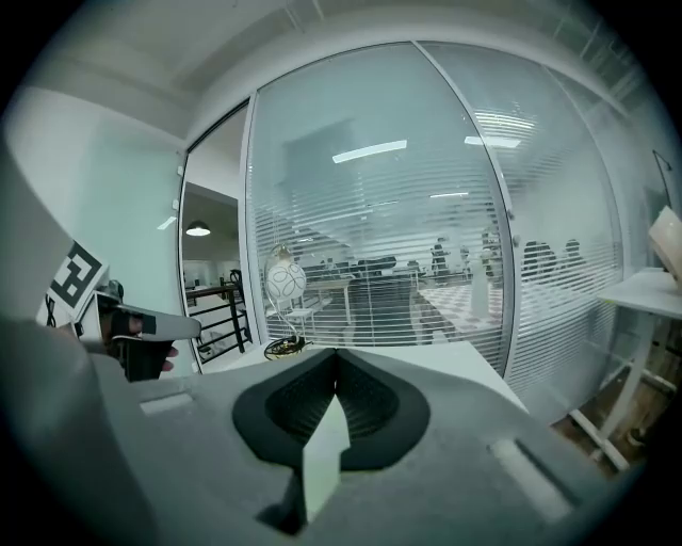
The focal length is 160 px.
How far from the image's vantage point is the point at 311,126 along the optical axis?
1.879ft

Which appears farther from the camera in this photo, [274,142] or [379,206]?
[274,142]

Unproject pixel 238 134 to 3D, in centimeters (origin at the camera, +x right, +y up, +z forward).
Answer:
(-123.4, 164.3, 140.7)

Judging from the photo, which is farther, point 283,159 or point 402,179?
point 283,159

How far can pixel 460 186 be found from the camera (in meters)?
0.433

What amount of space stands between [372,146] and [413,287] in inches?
21.06

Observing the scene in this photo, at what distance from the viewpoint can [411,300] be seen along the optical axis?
1.679 ft

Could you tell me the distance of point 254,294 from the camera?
0.670m

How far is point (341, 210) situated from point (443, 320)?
528mm

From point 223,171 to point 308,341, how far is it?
2108 mm

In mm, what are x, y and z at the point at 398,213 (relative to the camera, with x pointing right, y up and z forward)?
(194, 191, 508)

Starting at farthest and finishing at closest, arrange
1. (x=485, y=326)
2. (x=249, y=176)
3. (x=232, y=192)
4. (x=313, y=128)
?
(x=232, y=192) > (x=249, y=176) > (x=313, y=128) > (x=485, y=326)

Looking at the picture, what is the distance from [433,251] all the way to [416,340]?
0.314 metres

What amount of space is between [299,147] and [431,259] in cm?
69.7

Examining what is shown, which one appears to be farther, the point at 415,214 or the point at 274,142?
the point at 274,142

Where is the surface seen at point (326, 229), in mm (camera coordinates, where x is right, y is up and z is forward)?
(-50, 150, 580)

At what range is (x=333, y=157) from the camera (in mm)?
555

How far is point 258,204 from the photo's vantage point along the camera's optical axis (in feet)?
2.163

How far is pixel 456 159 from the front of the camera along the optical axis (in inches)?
16.72

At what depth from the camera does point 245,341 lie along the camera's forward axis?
160.7 centimetres

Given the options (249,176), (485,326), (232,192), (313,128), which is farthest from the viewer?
(232,192)

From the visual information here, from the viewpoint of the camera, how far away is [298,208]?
605 mm

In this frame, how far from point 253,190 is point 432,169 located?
0.759 metres
